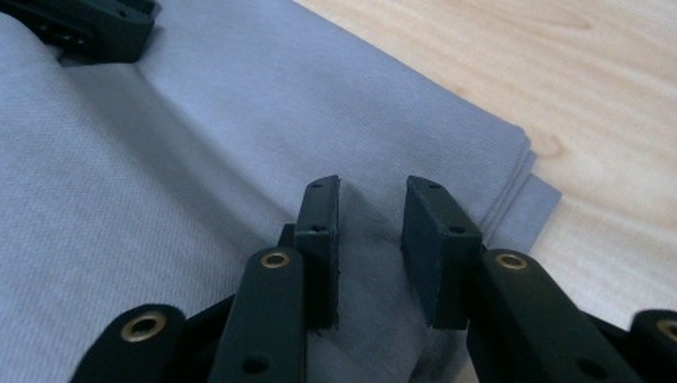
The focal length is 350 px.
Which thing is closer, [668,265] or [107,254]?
[107,254]

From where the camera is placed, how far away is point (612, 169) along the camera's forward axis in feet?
0.399

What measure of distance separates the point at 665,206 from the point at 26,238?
18.0 centimetres

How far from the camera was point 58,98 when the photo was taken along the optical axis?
89 millimetres

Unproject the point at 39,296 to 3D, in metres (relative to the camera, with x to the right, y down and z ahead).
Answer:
(-0.060, 0.021, 0.069)

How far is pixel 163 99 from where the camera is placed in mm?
127

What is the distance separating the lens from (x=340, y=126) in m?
0.120

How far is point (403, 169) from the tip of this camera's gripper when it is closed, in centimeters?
1.8

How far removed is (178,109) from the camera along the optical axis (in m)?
0.126

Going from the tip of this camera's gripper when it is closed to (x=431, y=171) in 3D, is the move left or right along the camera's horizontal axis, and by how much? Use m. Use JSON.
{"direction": "right", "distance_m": 0.020}

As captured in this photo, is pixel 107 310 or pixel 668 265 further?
pixel 668 265

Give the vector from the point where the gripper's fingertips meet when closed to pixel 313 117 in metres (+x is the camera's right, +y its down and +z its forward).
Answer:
(-0.017, -0.033, 0.010)

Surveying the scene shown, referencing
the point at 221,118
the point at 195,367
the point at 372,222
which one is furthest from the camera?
the point at 221,118

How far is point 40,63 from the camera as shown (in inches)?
3.62

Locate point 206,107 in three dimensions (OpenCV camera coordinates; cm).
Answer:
(-4.8, -3.0, 12.6)

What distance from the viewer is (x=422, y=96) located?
0.123 m

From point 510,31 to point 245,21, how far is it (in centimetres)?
11.4

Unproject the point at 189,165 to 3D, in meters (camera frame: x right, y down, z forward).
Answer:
(-0.045, -0.008, 0.106)

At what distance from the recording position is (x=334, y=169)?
111mm

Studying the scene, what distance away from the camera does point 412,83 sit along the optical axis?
0.414 feet

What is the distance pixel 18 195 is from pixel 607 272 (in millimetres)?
160

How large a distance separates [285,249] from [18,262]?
0.179 ft

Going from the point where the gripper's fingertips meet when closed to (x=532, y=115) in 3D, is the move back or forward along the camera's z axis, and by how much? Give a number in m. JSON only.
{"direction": "forward", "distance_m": 0.020}

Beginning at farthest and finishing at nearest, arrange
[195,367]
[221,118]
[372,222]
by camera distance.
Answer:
[221,118], [372,222], [195,367]

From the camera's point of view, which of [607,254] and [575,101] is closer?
[607,254]

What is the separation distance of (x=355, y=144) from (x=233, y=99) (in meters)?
0.049

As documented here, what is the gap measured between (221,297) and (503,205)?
7.9 cm
